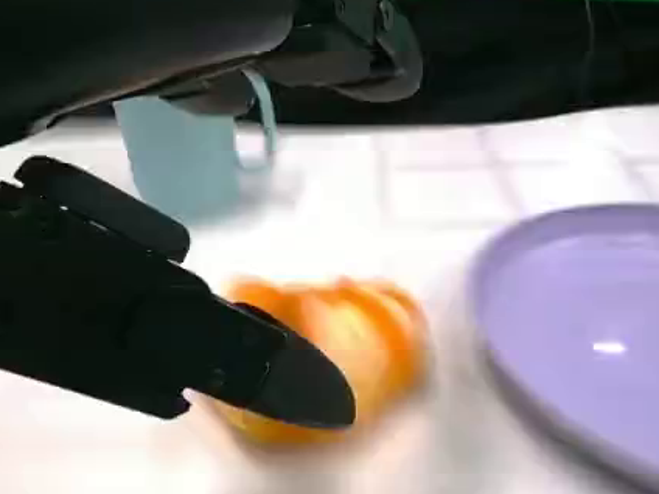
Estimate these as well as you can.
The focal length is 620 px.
[INFO] camera distance the plate at (x=653, y=342) minus the bread at (x=342, y=337): 1.6 inches.
[INFO] camera range to the mug at (x=188, y=154): 15.2 inches.
[INFO] depth at the spot at pixel (x=199, y=137): 15.1 inches.
[INFO] the spot at pixel (x=380, y=244) distance to camera: 15.0 inches.
[INFO] camera range to the spot at pixel (x=106, y=140): 22.3 inches.
[INFO] Euclidean the bread at (x=342, y=337)–the spot at pixel (x=106, y=140): 16.0 inches.
[INFO] Euclidean the spot at pixel (x=380, y=244)–the mug at (x=188, y=154): 5.3 inches.
[INFO] viewer distance to the spot at pixel (x=516, y=313): 12.1 inches.
